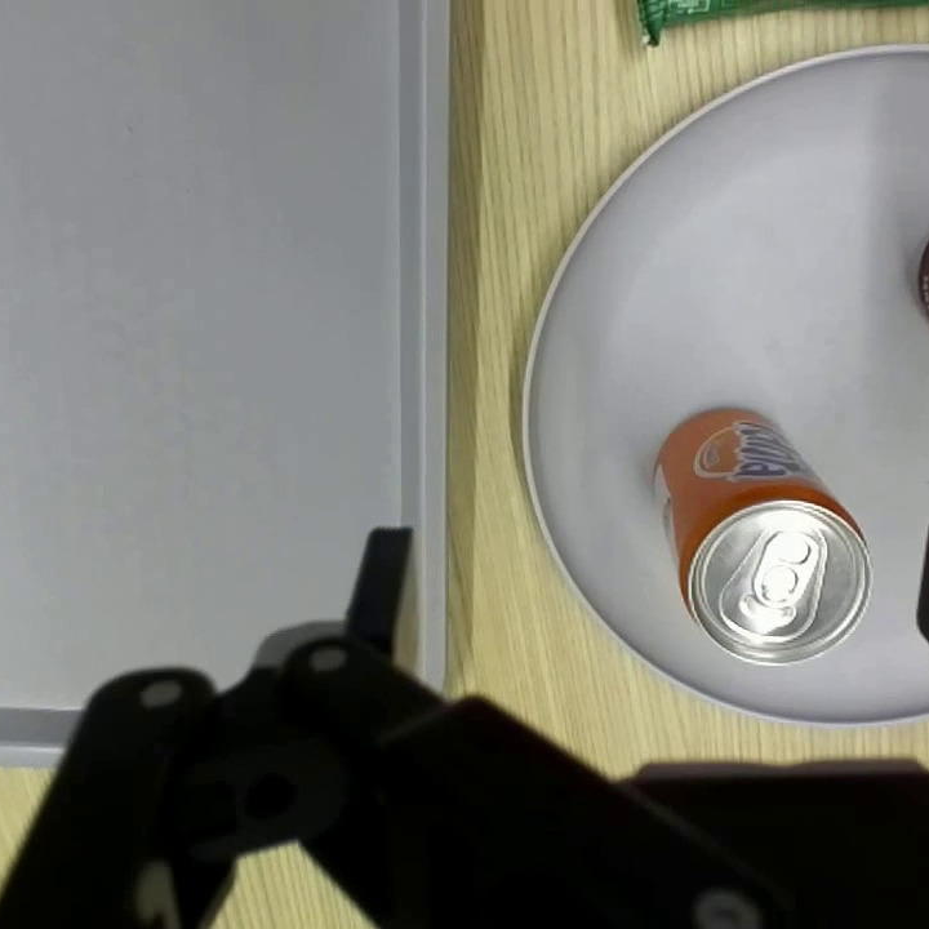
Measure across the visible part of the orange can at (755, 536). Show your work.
Real size ≈ 5.4 cm
Opposite edges: (684, 596), (821, 482)
Size in the image = √((821 - 684)² + (596 - 482)²) = 178 px
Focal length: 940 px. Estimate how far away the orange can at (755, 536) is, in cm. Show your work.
Depth = focal length × real size / size in the image = 940 × 5.4 / 178 = 28.5 cm
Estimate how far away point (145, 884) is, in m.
0.080
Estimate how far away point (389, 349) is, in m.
0.372
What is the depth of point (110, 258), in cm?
36.6
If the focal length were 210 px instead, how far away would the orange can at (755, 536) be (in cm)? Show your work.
Depth = focal length × real size / size in the image = 210 × 5.4 / 178 = 6.4 cm
